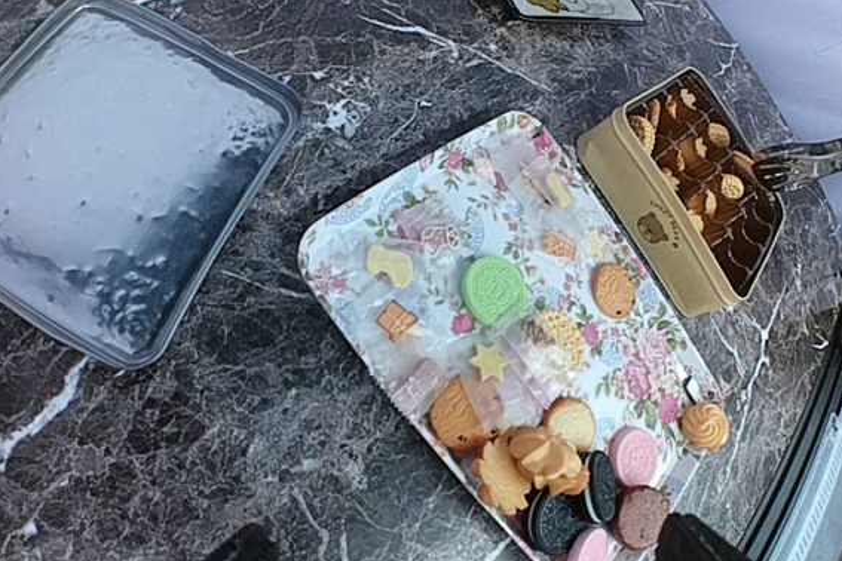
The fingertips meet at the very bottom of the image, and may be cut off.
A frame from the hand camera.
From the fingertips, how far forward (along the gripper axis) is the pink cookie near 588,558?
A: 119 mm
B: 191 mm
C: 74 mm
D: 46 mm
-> A
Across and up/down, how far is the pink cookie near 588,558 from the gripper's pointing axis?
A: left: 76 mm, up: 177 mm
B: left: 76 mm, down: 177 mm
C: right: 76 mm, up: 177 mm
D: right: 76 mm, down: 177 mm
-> D
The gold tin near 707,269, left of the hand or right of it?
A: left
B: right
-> B
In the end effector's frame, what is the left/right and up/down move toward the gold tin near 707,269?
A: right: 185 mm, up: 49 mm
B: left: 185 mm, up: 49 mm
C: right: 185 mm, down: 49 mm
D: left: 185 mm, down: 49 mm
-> C
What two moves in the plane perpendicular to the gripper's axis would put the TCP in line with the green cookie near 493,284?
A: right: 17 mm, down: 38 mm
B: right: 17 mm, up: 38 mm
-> A
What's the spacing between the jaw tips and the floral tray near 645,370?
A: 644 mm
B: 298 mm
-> B
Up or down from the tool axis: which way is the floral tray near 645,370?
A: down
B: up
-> A
